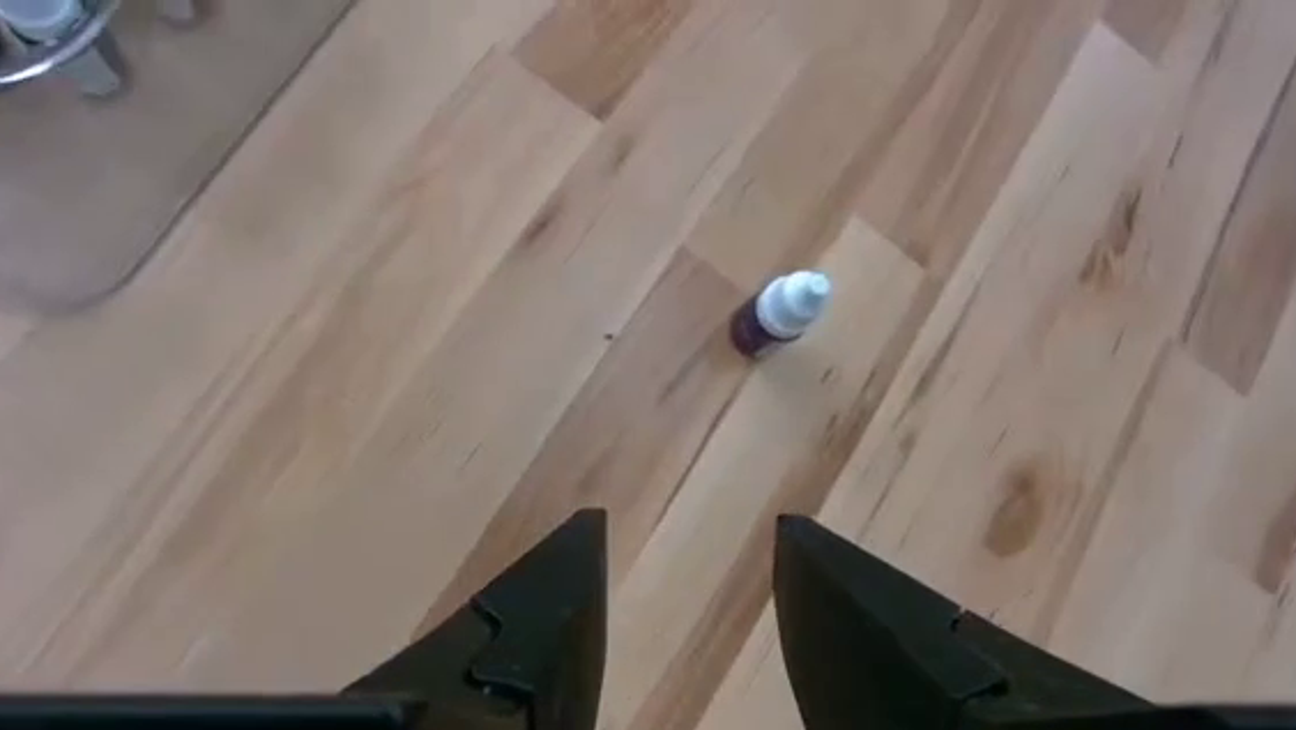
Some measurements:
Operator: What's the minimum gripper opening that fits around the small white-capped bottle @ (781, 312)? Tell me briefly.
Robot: Something like 1.7 cm.
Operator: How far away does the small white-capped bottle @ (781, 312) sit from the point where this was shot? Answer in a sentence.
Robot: The small white-capped bottle @ (781, 312) sits about 21.5 cm away.
